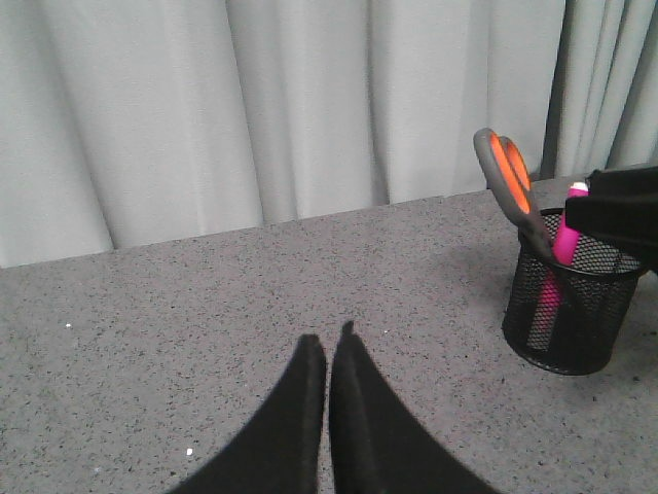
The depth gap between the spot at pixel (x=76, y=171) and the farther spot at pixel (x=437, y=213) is 10.2 centimeters.
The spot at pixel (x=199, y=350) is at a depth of 41.2 centimeters.
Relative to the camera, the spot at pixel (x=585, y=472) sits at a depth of 31.8 centimeters.
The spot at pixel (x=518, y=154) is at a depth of 39.8 centimeters.
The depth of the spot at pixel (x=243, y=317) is 44.4 centimeters.
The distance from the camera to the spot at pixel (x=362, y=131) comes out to 56.1 centimeters.
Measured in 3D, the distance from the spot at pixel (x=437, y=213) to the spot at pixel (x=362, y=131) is 13.0 centimeters.
